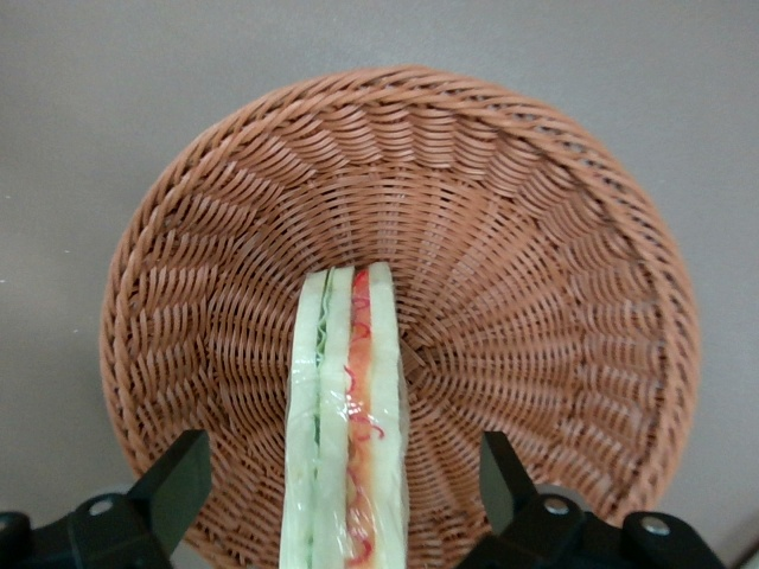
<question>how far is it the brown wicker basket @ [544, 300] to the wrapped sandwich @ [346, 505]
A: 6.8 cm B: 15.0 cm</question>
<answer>B</answer>
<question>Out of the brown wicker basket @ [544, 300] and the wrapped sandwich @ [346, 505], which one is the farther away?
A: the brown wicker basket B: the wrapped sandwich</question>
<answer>A</answer>
